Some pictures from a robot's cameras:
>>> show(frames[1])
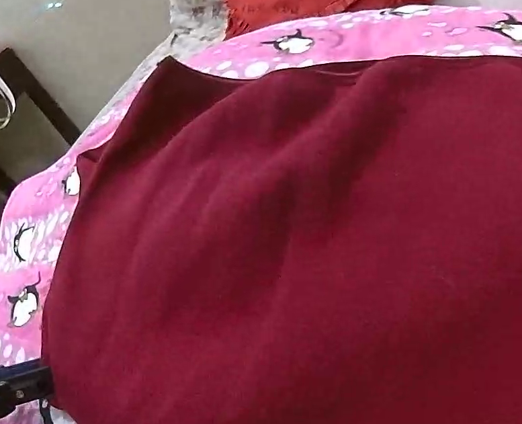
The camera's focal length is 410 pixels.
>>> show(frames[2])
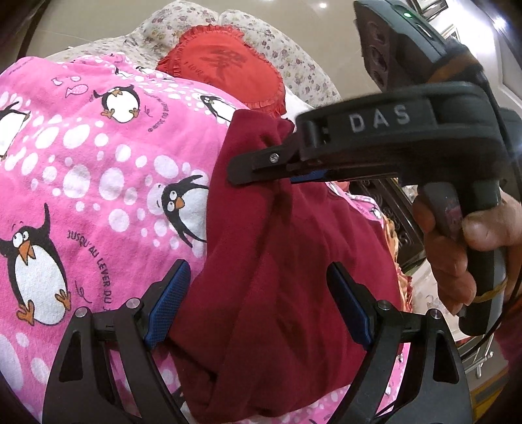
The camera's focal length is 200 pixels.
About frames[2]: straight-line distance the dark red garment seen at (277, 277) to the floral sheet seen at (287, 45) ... 3 feet
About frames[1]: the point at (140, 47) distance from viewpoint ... 5 feet
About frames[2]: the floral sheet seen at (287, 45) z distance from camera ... 2 feet
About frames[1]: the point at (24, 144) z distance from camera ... 6 feet
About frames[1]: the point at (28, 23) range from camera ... 4 feet
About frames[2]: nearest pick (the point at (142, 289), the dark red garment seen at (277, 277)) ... the point at (142, 289)
